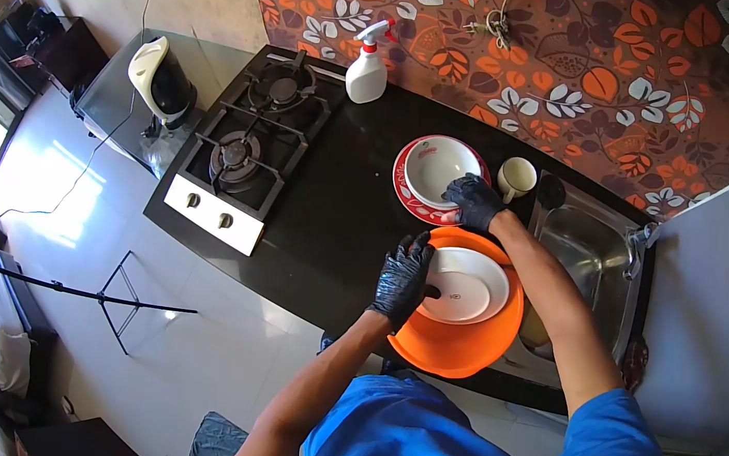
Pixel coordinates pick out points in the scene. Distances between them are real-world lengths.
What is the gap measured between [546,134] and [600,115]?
16.5 cm

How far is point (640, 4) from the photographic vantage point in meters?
0.263

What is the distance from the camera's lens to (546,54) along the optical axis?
1.563ft

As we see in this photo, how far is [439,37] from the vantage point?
578 mm

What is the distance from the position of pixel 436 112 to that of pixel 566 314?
0.654 meters

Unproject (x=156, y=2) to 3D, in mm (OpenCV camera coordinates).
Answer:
(-855, -852, 807)

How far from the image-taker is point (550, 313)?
35.1cm

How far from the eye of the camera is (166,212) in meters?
0.696

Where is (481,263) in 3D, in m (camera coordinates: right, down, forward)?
(0.191, 0.060, 0.496)

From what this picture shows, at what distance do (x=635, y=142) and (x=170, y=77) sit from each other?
1281 mm

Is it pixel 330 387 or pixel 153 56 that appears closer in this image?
pixel 330 387

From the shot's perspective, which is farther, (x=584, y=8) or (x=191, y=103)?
(x=191, y=103)

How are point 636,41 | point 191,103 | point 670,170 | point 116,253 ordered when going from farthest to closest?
point 116,253, point 191,103, point 670,170, point 636,41

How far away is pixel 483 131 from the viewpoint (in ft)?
2.580

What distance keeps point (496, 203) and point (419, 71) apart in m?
0.394

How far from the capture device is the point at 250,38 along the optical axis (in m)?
0.849

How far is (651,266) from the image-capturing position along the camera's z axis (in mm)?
637

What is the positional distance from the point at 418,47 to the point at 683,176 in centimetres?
74.9

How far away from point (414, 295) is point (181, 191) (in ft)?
1.968

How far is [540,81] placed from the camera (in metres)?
0.546

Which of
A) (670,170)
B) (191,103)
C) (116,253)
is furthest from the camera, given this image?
(116,253)

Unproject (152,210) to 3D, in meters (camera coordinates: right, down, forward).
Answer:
(-0.560, -0.035, 0.703)
